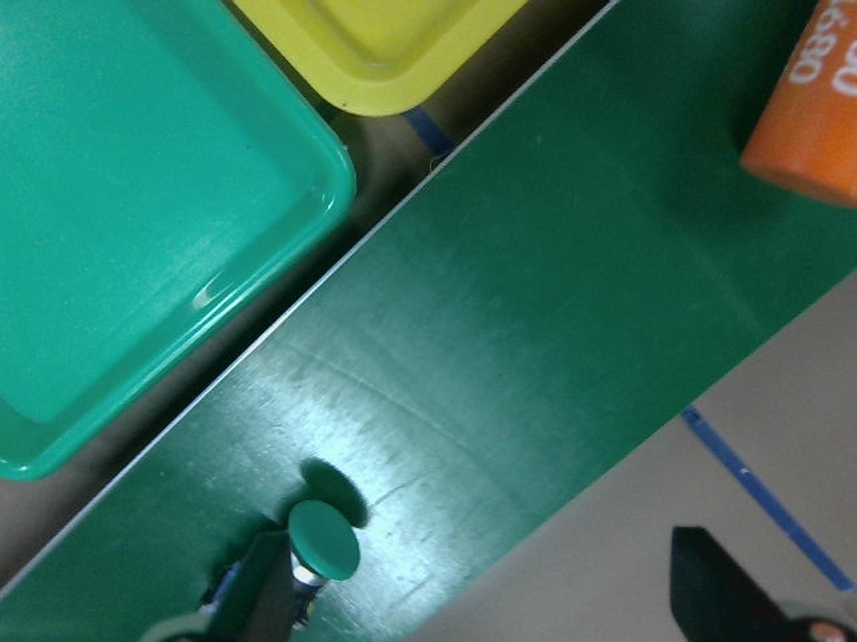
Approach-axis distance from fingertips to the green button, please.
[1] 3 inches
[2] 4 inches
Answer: [2]
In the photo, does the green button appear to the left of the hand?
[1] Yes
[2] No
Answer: [1]
